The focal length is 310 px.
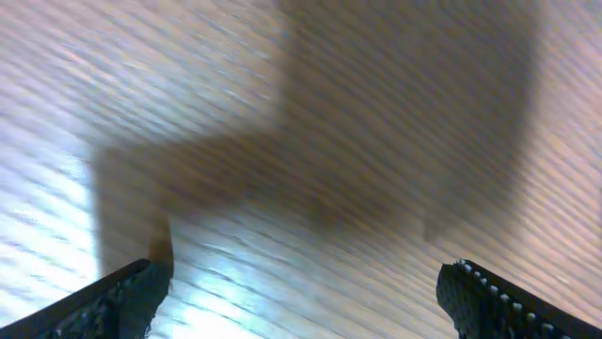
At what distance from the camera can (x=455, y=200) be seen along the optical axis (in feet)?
0.369

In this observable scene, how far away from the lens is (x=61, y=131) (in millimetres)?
85

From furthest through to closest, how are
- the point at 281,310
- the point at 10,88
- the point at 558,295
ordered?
the point at 558,295
the point at 281,310
the point at 10,88

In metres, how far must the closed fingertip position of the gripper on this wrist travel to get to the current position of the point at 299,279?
0.013

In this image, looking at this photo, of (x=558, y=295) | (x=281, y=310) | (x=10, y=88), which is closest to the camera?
(x=10, y=88)

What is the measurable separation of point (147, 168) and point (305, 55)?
0.058 metres

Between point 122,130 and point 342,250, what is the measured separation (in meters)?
0.080

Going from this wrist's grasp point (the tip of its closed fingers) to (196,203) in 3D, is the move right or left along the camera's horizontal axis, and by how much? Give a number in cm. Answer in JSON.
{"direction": "left", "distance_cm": 3.3}

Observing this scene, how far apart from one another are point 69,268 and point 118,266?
0.014m

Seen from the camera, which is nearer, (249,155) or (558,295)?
(249,155)

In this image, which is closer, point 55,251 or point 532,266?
point 55,251

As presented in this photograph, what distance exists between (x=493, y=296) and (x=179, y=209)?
0.294 feet

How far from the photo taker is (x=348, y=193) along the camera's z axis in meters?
0.104

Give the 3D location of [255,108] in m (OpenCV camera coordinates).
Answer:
(-0.015, -0.019, 0.093)

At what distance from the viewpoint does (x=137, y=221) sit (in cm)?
9.4

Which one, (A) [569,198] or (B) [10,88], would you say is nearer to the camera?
(B) [10,88]

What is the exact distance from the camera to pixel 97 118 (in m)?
0.086

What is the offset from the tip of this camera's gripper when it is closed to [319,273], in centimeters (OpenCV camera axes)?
(0.7, 0.3, 1.3)

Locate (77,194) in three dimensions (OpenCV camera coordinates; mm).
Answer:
(-66, 7, 89)

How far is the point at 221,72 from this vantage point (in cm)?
8.9

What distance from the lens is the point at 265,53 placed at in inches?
3.56

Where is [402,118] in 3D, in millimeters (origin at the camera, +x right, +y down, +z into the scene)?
(33, -17, 102)

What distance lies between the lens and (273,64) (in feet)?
0.300

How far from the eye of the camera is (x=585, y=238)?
0.420ft

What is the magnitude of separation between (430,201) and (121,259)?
0.346 feet

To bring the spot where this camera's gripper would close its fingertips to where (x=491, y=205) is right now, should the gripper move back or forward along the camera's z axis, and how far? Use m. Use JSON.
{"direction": "forward", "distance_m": 0.021}

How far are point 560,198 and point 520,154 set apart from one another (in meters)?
0.028
